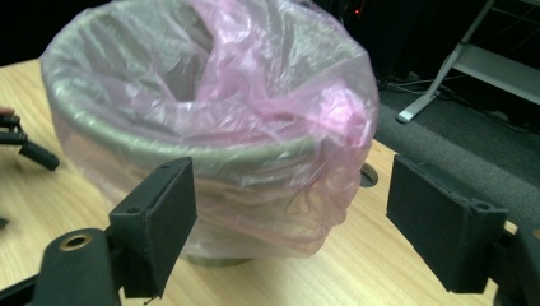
(1) Could you estimate how far the point at (88, 189) is from the camera (centimetres)? No need to be exact.
Solution: 33 cm.
(2) Please compute the straight-line distance between the point at (219, 225) and the point at (429, 145). Give it in centimetres. No need to be exact.
Solution: 159 cm.
(3) How far away from the viewer does the point at (292, 184) sit (centimetres)? No need to be exact.
Solution: 14 cm.
(4) whats closer to the camera the point at (429, 145) or the point at (355, 29)
Solution: The point at (429, 145).
(5) Estimate depth: the point at (219, 225). Give it in centimetres. No need to be exact.
Solution: 17 cm.
(6) Nearer to camera: the point at (437, 79), or the point at (325, 291)?
Solution: The point at (325, 291).
(7) What is the Euclidean distance between the point at (292, 184) and the point at (437, 79) (centimetres)? No need to be exact.
Solution: 187 cm.
